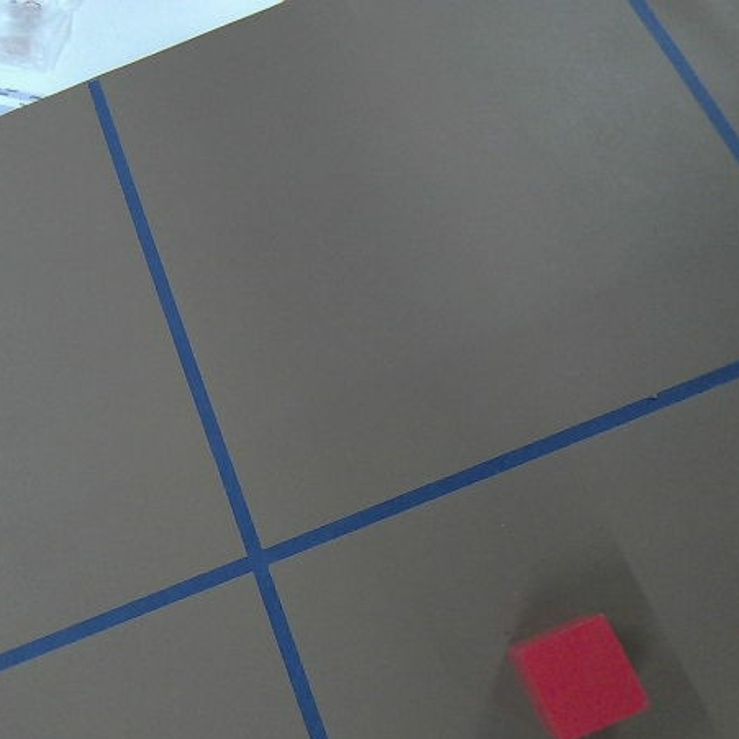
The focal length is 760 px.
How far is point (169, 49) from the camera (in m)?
0.59
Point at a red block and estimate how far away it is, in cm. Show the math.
Position in the image: (575, 670)
Endpoints: (533, 700), (625, 654)
Size in pixels = sqrt((625 - 533)**2 + (700 - 654)**2) = 103 px
Physical size ~ 5.3 cm
Depth = focal length * physical size / size in pixels = 760 * 5.3 / 103 = 39.1 cm
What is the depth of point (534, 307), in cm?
50.0
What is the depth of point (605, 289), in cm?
49.8
